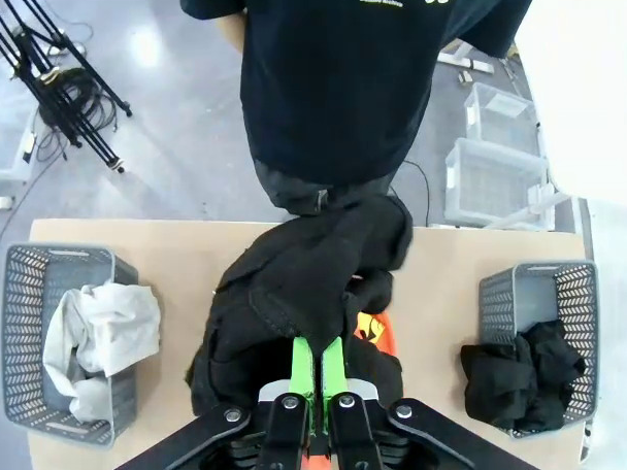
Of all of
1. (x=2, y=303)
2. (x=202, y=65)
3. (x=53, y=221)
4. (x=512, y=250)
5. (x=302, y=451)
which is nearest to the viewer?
(x=302, y=451)

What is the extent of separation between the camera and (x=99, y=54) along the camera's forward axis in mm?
1645

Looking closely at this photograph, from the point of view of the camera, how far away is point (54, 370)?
43.6cm

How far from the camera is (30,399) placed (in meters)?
0.477

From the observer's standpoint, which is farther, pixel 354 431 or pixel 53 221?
pixel 53 221

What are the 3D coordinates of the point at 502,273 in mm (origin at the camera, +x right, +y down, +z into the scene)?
(319, 64, 572)

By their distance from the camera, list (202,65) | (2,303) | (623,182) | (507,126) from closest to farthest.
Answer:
1. (2,303)
2. (623,182)
3. (202,65)
4. (507,126)

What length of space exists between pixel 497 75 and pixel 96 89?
2.225 m

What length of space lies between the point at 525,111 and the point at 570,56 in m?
0.992

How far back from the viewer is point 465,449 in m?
0.078

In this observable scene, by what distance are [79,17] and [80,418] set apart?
2319 mm

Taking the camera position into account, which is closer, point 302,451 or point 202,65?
point 302,451

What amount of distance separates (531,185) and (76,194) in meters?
2.225

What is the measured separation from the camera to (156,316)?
1.685ft

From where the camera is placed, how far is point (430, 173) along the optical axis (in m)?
1.684

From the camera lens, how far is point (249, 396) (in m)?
0.160

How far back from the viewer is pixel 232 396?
0.522 ft

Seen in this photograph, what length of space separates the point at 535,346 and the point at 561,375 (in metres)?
0.079

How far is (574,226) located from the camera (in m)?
1.736

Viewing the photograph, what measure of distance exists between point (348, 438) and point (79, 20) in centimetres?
255.6

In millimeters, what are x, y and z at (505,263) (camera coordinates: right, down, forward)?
(382, 55, 674)

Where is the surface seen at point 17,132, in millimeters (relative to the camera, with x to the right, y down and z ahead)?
(-1554, -550, 1463)

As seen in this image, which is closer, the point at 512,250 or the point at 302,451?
the point at 302,451
